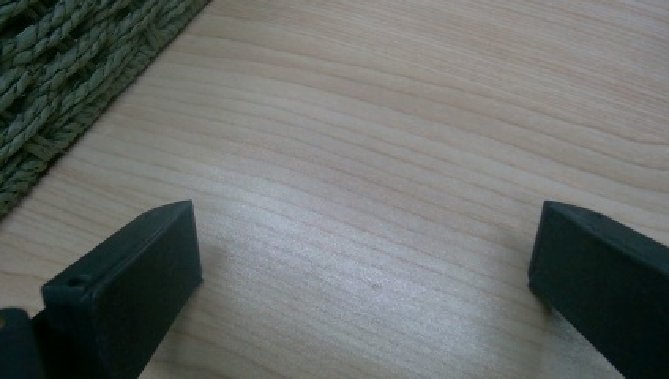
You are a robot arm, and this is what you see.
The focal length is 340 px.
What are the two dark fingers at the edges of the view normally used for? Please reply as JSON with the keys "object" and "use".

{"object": "gripper fingers", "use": "grasping and holding objects"}

Tell me how far into the scene the point at x=56, y=71 sits, measured from the camera. I need it in cm. Leave out the unit.

10.1

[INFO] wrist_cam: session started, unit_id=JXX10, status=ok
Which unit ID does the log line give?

The log line gives the unit ID as JXX10.

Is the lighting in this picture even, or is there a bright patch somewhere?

Bright patch near the lower centre

checking depth order, the point at x=425, y=253 or the point at x=340, y=56 nearer the camera?

point at x=425, y=253

Estimate the distance between the camera and the point at x=82, y=37. I need it in cm. Leave out the unit.

10.6

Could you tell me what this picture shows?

Two dark gripper fingers are held open over a pale wood-grain surface, with a green braided item in the upper left corner.

